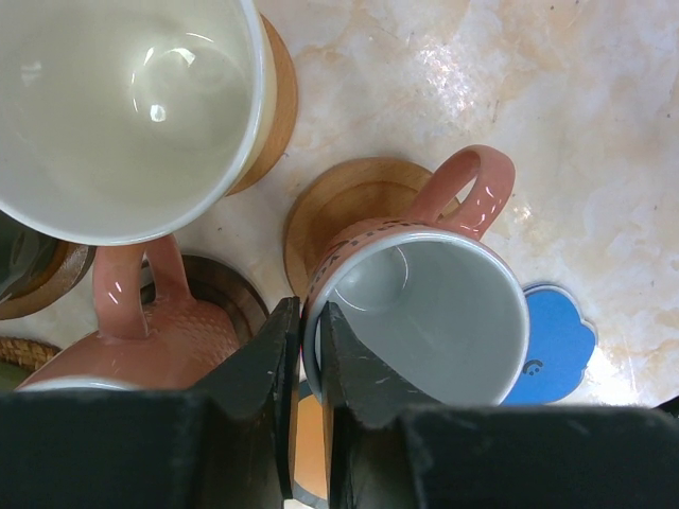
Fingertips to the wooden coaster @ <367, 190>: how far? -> 8.5 cm
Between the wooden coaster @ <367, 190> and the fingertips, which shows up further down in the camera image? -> the fingertips
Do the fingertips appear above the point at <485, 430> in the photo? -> yes
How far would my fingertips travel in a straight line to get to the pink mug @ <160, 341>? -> 4.9 cm
